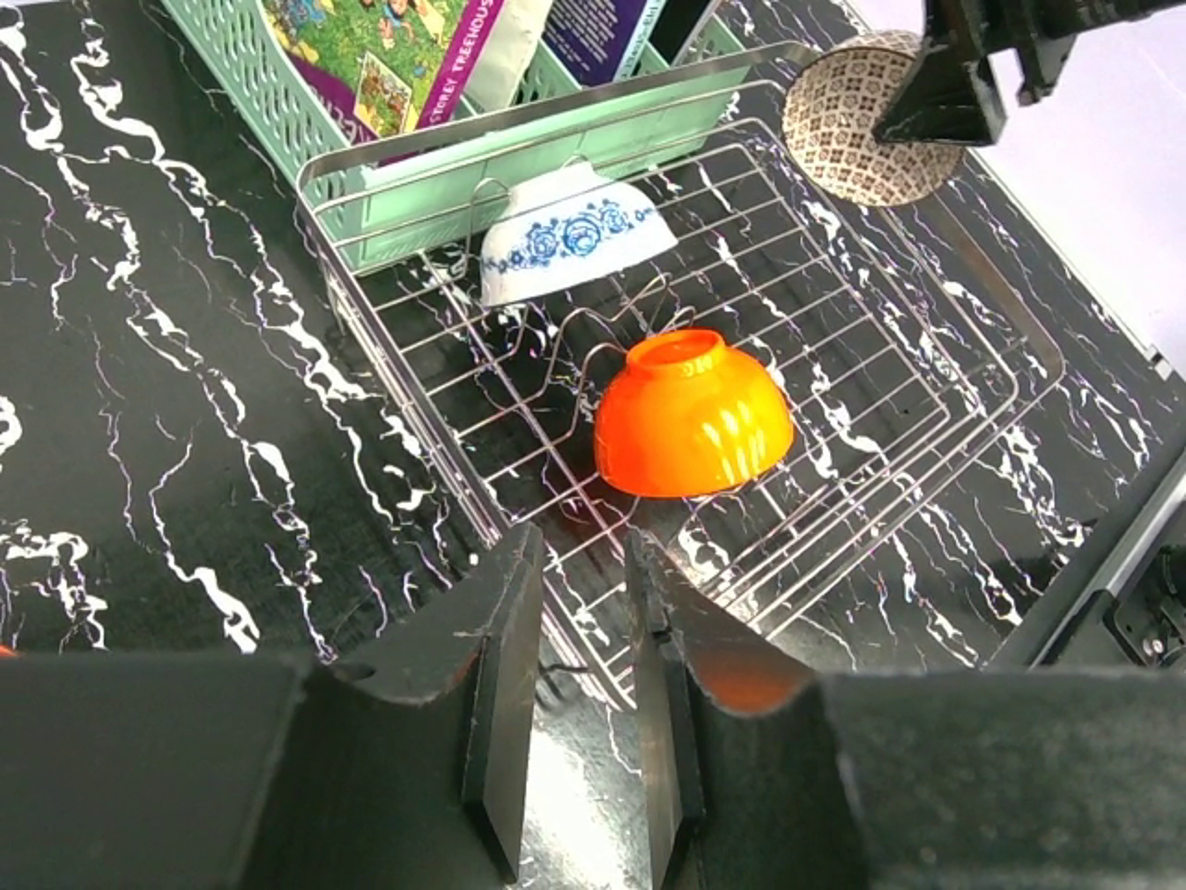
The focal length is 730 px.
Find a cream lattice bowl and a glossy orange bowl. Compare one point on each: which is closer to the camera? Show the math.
Cream lattice bowl: at (845, 88), depth ~ 44.1 cm
Glossy orange bowl: at (693, 418), depth ~ 36.3 cm
Depths: 36.3 < 44.1
Closer to the camera: glossy orange bowl
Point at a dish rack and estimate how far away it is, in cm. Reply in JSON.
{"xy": [903, 375], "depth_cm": 59.0}
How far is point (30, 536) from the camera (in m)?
0.34
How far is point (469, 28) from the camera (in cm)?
35.5
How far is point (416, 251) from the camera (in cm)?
45.9
